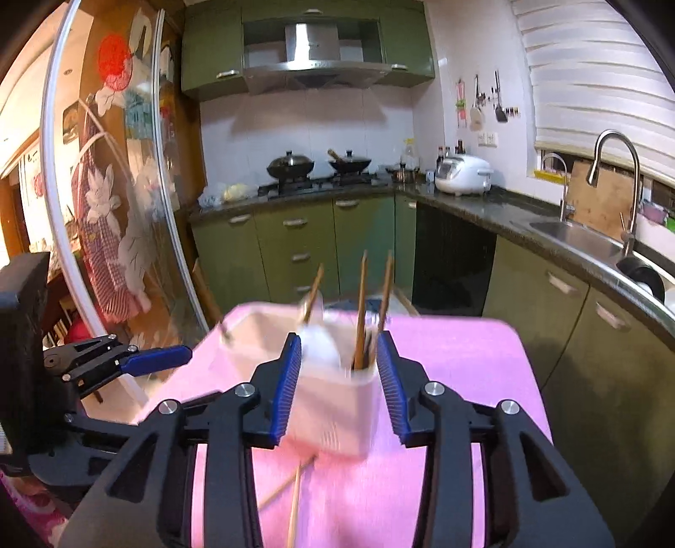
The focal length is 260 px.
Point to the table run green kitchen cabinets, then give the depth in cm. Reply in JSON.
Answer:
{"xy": [295, 244], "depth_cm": 157.4}

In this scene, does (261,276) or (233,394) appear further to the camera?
(261,276)

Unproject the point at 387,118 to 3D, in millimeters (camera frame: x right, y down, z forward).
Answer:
(440, -1334, 1847)

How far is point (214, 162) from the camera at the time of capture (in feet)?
5.636

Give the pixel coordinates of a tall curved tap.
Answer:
(636, 177)

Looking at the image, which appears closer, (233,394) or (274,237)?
(233,394)

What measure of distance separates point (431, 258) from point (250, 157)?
1.491 metres

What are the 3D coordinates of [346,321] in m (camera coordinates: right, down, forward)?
(0.010, 0.038, 0.230)

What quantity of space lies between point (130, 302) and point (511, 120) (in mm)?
2082

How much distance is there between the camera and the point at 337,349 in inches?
9.08

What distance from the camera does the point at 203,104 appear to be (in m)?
1.499

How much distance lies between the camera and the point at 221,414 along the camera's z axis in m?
0.063

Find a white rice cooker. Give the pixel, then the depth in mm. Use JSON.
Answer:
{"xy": [464, 174], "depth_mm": 1127}

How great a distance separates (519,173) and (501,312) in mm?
882

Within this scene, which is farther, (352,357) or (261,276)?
(261,276)

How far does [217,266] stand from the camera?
1521 millimetres

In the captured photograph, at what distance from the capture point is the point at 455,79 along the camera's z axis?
1.296 metres

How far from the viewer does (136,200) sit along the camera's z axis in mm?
808

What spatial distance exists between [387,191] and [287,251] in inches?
28.81

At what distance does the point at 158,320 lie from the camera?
36.80 inches
